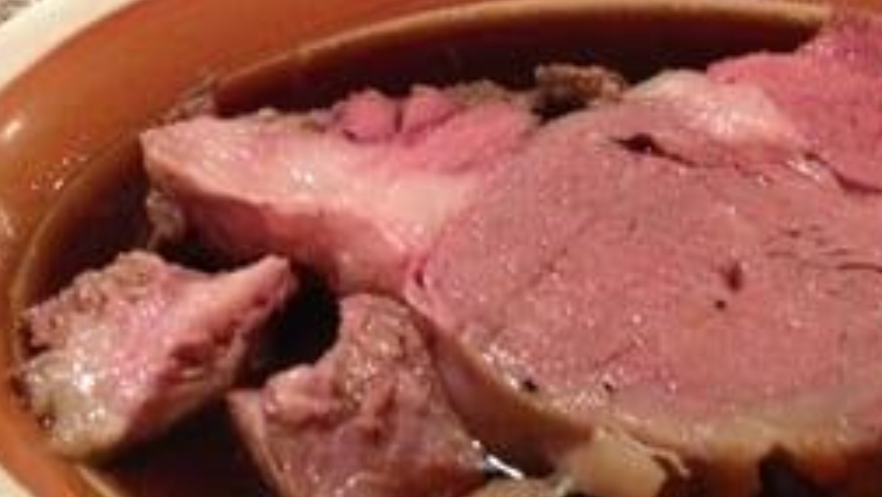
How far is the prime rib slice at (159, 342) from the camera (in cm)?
32.7
